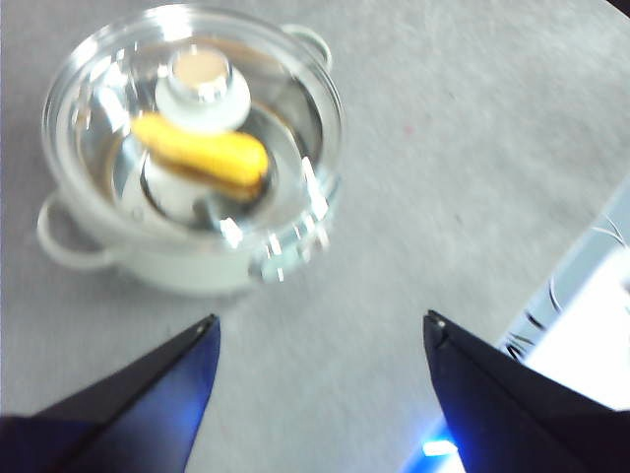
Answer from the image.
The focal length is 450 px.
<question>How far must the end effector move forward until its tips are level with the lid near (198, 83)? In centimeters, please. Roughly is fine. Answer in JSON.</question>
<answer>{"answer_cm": 22}</answer>
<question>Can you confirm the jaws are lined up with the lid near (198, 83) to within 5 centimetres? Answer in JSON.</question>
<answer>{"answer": false}</answer>
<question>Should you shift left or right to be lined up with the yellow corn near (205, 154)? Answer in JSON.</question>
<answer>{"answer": "left"}</answer>
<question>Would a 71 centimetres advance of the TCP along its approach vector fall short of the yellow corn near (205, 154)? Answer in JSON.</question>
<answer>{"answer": false}</answer>
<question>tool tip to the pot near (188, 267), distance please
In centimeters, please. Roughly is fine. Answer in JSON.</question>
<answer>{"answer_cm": 26}</answer>
